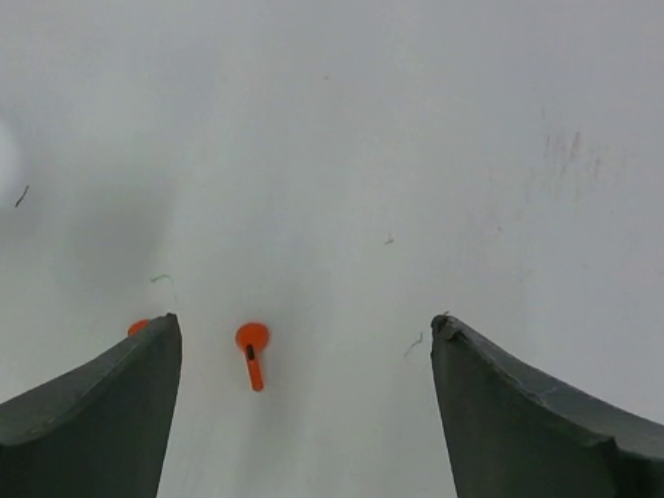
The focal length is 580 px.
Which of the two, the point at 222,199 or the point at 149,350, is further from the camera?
the point at 222,199

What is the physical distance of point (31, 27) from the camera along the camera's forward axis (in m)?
0.31

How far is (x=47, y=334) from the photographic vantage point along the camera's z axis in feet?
0.85

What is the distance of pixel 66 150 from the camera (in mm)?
290

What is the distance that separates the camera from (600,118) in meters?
0.39

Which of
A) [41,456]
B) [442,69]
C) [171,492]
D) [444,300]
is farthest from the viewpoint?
[442,69]

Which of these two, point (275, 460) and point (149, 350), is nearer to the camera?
point (149, 350)

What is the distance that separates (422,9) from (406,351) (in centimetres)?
22.9

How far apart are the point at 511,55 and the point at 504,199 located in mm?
109

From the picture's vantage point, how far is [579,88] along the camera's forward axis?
396 millimetres

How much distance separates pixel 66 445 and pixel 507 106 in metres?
0.35

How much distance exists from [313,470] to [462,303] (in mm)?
121

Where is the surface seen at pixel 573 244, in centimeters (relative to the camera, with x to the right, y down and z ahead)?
(14.7, -0.3, 35.3)

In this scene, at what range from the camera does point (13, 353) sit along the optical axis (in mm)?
253

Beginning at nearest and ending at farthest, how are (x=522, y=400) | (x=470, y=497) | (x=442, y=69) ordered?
(x=522, y=400) < (x=470, y=497) < (x=442, y=69)

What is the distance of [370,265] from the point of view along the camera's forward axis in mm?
314

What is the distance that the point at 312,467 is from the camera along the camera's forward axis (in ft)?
0.89

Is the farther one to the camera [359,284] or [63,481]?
[359,284]

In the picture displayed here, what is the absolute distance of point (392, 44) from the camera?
0.37 m

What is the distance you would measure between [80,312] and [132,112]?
0.367 feet

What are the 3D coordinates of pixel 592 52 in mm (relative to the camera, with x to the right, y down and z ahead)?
(184, -139, 411)

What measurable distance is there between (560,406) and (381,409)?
8.20 inches

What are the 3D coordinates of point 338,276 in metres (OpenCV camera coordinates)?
(0.003, 0.015, 0.307)
